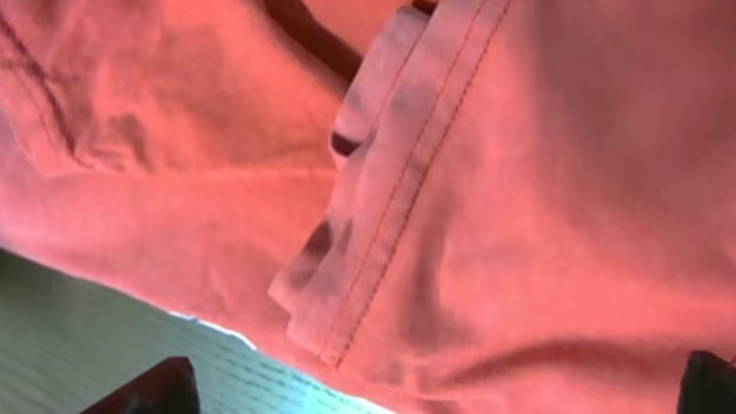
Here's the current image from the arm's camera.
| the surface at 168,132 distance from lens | 22.2 cm. |
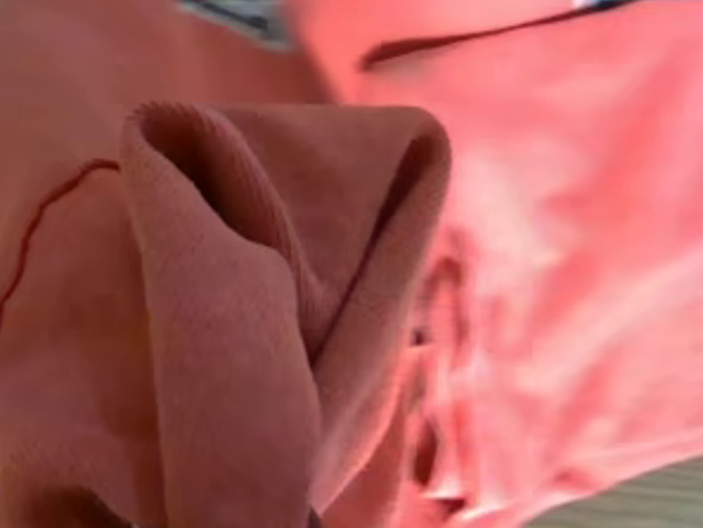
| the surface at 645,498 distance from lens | 32.1 cm. |
